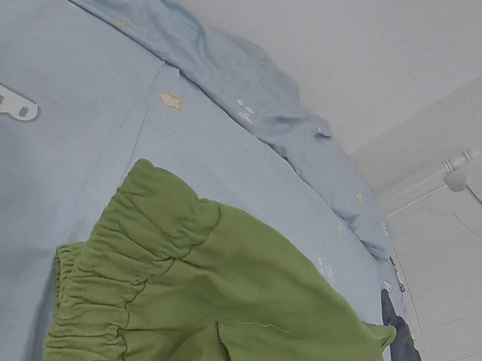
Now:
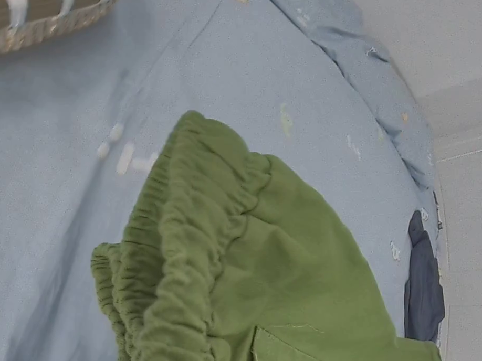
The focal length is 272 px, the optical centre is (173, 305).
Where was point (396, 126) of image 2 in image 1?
[352, 211]
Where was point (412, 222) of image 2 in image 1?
[385, 310]
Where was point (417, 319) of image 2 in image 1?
out of view
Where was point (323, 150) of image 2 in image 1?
hidden
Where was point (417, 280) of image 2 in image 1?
out of view
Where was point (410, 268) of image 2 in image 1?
out of view
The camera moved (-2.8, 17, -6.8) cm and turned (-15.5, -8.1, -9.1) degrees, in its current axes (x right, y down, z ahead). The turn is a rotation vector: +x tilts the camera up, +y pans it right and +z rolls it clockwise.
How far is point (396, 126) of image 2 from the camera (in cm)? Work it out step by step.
In image 1: (352, 211)
Lens distortion: too large to triangulate
Estimated depth ≈ 47.1 cm
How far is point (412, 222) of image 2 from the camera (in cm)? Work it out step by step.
In image 1: (385, 310)
Lens distortion: too large to triangulate
Estimated depth ≈ 53.1 cm
